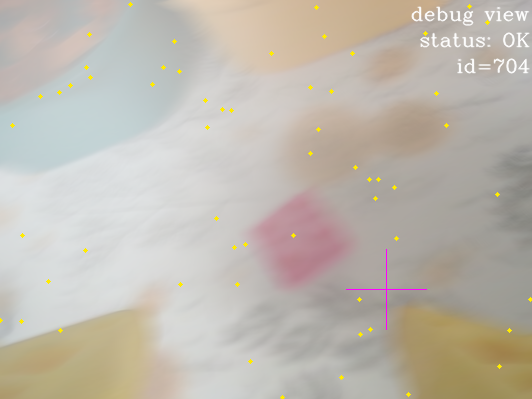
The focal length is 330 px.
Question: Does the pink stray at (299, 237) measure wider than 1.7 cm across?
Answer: Yep.

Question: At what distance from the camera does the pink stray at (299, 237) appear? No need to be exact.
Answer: Depth: 13 cm.

